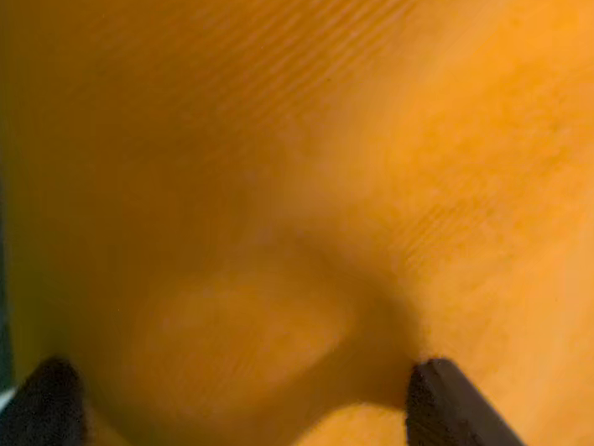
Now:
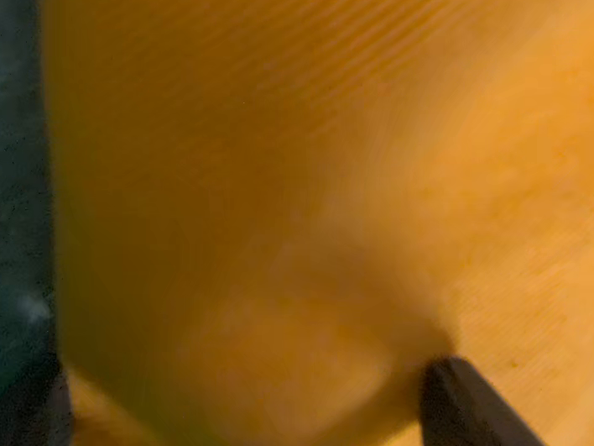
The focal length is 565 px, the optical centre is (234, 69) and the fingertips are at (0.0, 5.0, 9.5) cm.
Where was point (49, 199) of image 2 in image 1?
out of view
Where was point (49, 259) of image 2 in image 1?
[1, 281]
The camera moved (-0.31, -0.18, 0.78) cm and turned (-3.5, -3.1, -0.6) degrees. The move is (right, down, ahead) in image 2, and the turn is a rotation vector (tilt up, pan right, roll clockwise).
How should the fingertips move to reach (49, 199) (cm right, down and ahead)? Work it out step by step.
In image 1: out of view, so can't triangulate
Estimated depth ≈ 8.8 cm
Right of the camera = (x − centre x) × depth / focal length = (49 − 234) × 8.8 / 565 = -2.9 cm
Down from the camera = (y − centre y) × depth / focal length = (199 − 69) × 8.8 / 565 = 2.0 cm
From the fingertips = (right, down, depth) − fingertips = (-2.9, 2.0, 8.8) − (0.0, 5.0, 9.5) = (-2.9, -3.0, -0.7) cm
If I closed now, would that point be between the fingertips? no
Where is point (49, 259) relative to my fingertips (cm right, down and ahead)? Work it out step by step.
In image 1: (1, 281)
Lens distortion: small, but non-square pixels can throw off triangulation
Estimated depth ≈ 9.1 cm
Right of the camera ≈ -3.0 cm
Down from the camera ≈ 2.9 cm
From the fingertips = (right, down, depth) − fingertips = (-3.0, 2.9, 9.1) − (0.0, 5.0, 9.5) = (-3.0, -2.1, -0.4) cm
If I closed now, would that point be between the fingertips? no
